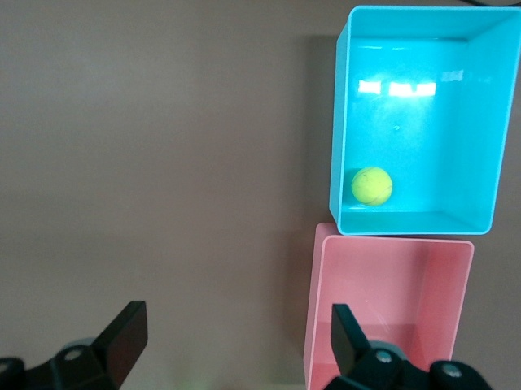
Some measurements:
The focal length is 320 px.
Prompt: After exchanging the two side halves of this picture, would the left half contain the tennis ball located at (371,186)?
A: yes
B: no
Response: A

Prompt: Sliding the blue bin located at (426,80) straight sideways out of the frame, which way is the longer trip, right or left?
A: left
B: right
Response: A

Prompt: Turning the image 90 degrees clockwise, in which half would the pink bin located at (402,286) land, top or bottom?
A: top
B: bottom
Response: B

